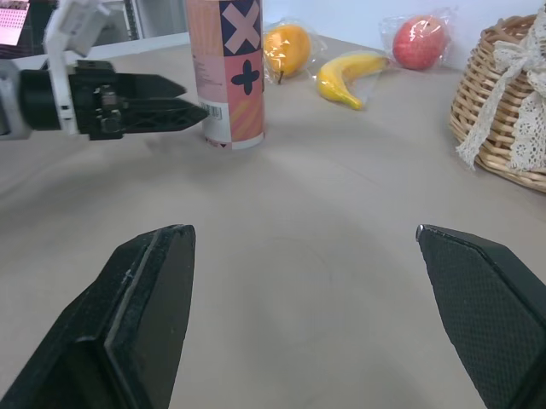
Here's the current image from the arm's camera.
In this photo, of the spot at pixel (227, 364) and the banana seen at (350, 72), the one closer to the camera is the spot at pixel (227, 364).
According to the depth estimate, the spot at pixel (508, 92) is twenty-six centimetres from the camera.
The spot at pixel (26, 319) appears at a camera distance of eighteen centimetres.
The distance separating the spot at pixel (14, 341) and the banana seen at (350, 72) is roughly forty-eight centimetres.
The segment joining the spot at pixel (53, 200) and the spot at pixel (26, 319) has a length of eleven centimetres.
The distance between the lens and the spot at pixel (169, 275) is seven centimetres.
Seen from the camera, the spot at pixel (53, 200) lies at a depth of twenty-six centimetres.
